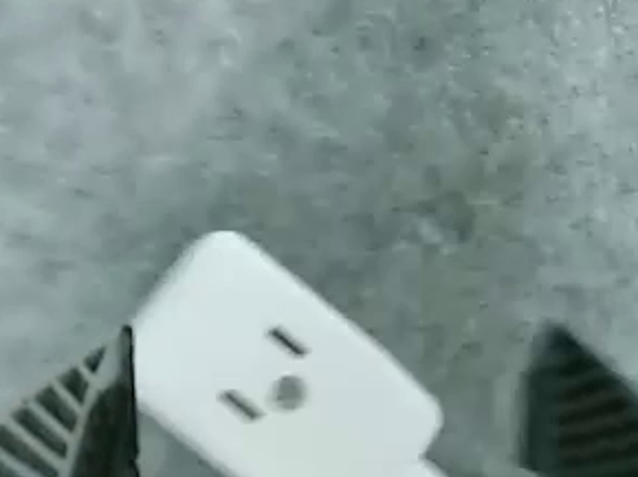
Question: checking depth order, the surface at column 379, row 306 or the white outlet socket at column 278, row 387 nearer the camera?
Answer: The white outlet socket at column 278, row 387.

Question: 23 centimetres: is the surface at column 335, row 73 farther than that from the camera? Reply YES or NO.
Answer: NO.

